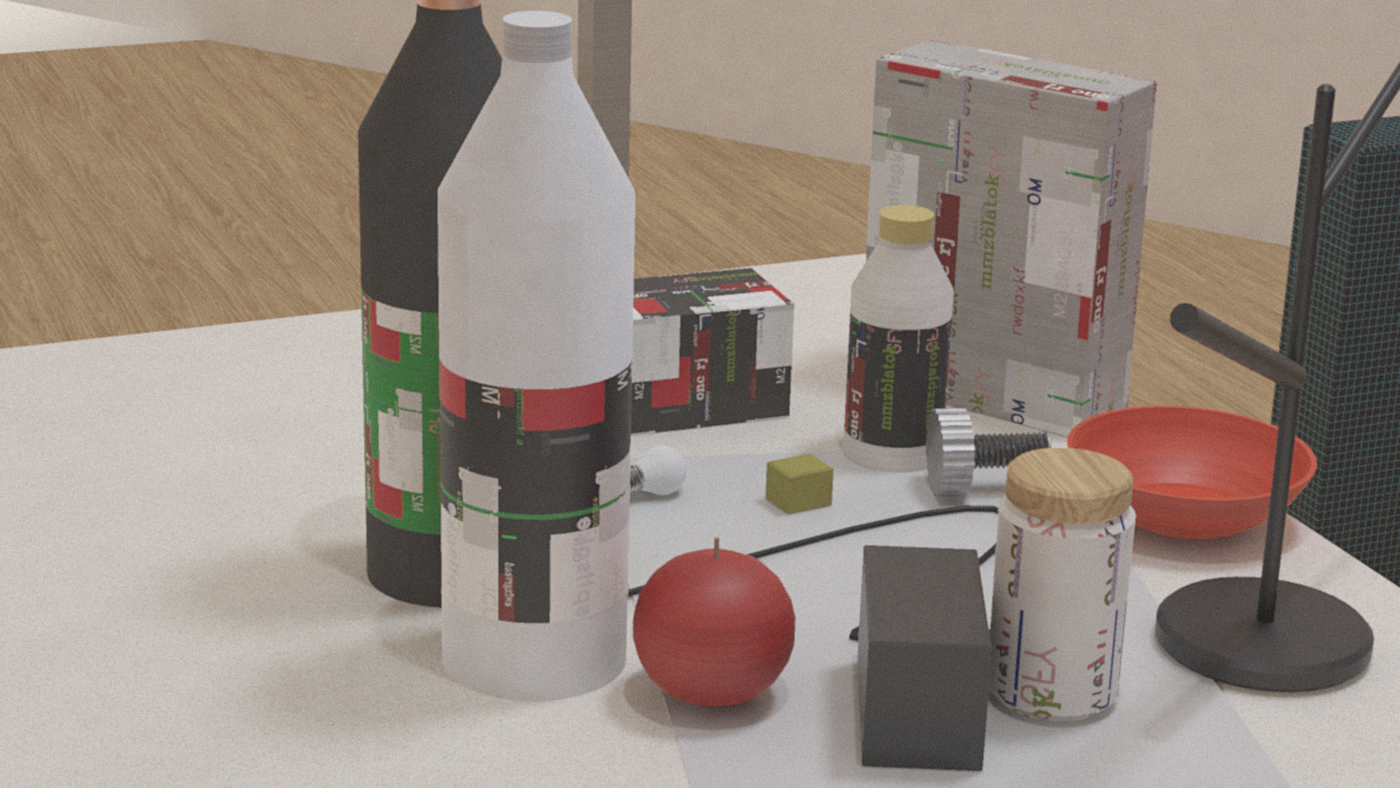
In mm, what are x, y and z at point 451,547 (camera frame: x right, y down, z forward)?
(-114, 71, 1226)

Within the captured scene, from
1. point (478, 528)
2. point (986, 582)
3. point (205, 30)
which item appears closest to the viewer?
point (478, 528)

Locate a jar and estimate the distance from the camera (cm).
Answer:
[1061, 583], 119.3 cm

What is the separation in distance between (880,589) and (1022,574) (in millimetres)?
64

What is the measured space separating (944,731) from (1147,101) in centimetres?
49.2

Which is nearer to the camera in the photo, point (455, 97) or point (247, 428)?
point (455, 97)

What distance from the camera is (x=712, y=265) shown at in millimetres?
4438

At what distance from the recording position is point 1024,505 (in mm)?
1193

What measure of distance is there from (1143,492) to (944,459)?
115 mm

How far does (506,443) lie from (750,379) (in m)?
0.384

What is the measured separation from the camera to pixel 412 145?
1239mm

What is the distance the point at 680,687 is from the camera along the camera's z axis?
3.951 ft

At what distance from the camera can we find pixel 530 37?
1148mm

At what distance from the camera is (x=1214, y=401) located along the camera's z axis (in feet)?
12.842

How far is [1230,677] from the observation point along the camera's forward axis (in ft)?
4.129

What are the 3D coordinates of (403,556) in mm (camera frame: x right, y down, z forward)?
(-147, 80, 1317)

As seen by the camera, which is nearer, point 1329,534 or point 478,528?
point 478,528

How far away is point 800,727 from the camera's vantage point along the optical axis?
121.3 cm

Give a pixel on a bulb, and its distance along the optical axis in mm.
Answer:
(658,471), 1440 mm
